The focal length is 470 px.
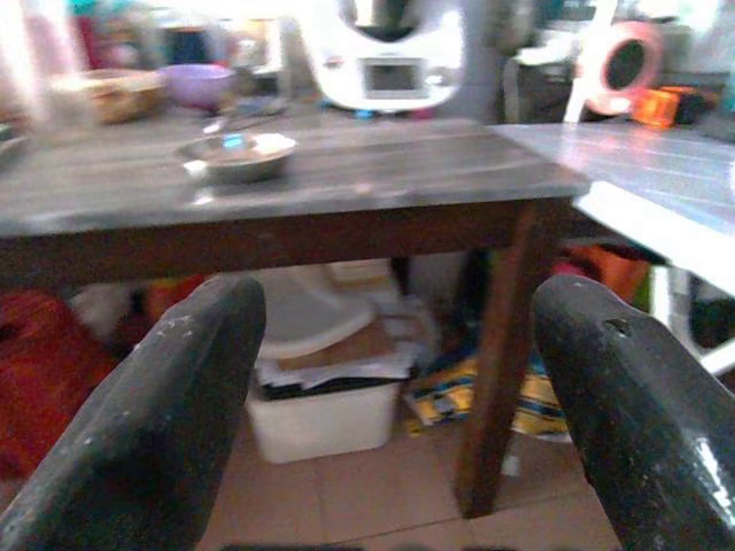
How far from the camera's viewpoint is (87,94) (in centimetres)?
73.3

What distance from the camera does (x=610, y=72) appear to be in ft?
2.630

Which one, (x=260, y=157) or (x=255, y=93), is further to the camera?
(x=255, y=93)

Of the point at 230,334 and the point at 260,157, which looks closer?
the point at 230,334

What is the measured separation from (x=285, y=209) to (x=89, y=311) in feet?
2.359

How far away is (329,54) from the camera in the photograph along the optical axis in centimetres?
81.3

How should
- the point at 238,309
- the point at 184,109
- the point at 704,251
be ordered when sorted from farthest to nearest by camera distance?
the point at 184,109 → the point at 704,251 → the point at 238,309

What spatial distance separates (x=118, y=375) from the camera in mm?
65

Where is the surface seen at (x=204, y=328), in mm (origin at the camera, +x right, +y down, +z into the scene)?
(-26, 9, 73)

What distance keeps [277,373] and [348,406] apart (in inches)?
6.43

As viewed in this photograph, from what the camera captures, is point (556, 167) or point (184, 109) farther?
point (184, 109)

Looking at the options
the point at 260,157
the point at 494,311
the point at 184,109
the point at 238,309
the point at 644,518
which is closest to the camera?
the point at 644,518

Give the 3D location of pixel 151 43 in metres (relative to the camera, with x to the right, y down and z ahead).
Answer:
(-0.436, -0.458, 0.925)

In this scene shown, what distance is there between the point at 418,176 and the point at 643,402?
1.634 ft

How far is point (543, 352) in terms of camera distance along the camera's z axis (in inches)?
3.77

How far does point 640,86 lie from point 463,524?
0.874m

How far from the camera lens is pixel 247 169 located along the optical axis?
486mm

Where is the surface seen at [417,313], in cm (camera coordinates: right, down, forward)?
(10.6, 9.1, 107.3)

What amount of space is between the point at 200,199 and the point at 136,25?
658 mm

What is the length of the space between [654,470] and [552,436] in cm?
98.2

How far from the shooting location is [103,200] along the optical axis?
18.52 inches

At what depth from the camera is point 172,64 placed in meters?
0.939

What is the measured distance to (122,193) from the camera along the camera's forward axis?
488 millimetres
